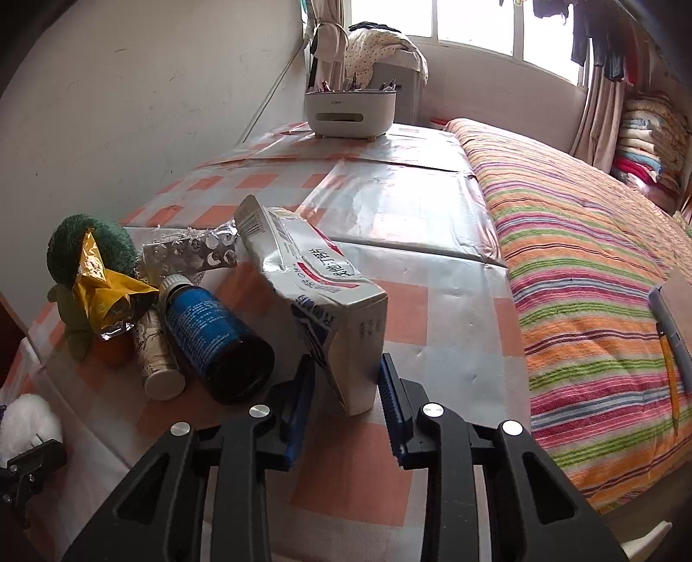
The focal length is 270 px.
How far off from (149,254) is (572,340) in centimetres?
35.4

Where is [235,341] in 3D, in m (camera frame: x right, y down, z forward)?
(-0.053, 0.023, 0.118)

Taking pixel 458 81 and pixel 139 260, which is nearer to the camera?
pixel 139 260

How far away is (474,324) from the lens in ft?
0.573

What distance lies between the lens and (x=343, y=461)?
116 mm

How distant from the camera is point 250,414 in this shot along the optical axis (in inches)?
2.91

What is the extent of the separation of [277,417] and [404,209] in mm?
270

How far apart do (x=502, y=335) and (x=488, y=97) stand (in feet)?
8.253

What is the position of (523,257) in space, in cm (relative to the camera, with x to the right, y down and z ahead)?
(20.7, -4.3, 25.9)

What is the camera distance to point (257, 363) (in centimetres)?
13.0

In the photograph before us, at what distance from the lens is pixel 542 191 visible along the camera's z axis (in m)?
0.365

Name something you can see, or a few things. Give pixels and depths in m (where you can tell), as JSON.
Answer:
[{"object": "white organiser box", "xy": [350, 113], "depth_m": 0.476}, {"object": "foil blister pack", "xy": [190, 255], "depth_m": 0.186}, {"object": "striped bed blanket", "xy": [584, 260]}, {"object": "crumpled white carton", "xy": [319, 281], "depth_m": 0.107}, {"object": "marker", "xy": [672, 376]}, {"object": "bottle", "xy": [211, 333], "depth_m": 0.120}]

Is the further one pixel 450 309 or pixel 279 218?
pixel 450 309

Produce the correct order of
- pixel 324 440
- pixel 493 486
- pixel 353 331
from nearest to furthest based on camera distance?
pixel 493 486 < pixel 353 331 < pixel 324 440

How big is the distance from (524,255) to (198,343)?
326mm

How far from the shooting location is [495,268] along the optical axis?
0.218m

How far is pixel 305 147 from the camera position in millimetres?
499

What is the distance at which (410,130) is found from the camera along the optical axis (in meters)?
0.624
